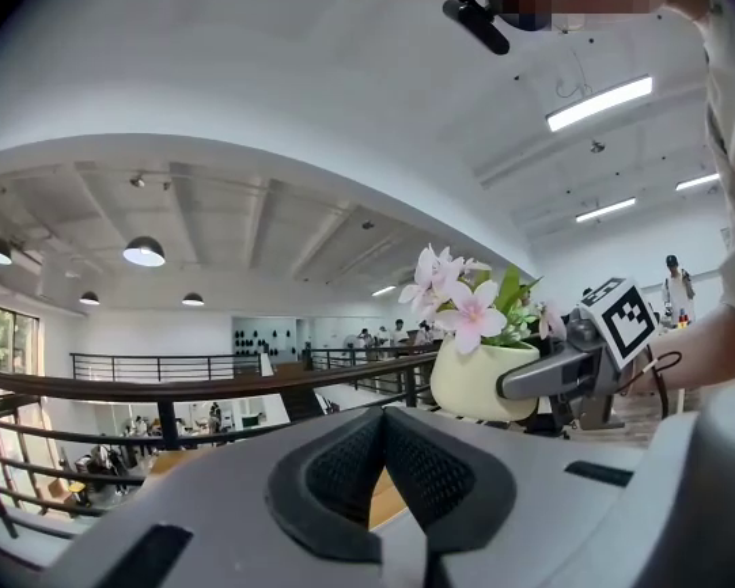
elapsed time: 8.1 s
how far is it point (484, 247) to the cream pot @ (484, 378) Roughly 2.71 meters.
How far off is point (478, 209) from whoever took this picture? Estimated at 2.61 meters.
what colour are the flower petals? light pink
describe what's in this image A wide-angle gripper view of a second gripper with a marker cube holding a potted flower, in a large white room with railings and a lower floor behind.
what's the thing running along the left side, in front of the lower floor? a railing
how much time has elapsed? 8.1 s have elapsed.
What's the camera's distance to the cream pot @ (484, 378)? It's roughly 0.18 meters from the lens.
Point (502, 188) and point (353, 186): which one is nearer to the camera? Point (353, 186) sits closer.
